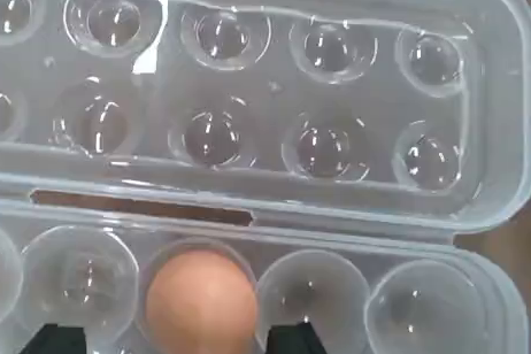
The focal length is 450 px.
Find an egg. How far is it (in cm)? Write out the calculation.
Position in the image: (200, 298)
Opposite edges: (145, 309), (256, 309)
Apparent span = 256 - 145 = 111 px
Actual span ≈ 4.2 cm
Distance from the camera = focal length · actual span / apparent span = 450 · 4.2 / 111 = 17.0 cm
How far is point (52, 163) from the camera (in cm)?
18.0
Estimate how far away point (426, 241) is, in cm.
17.4
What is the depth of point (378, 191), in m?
0.18
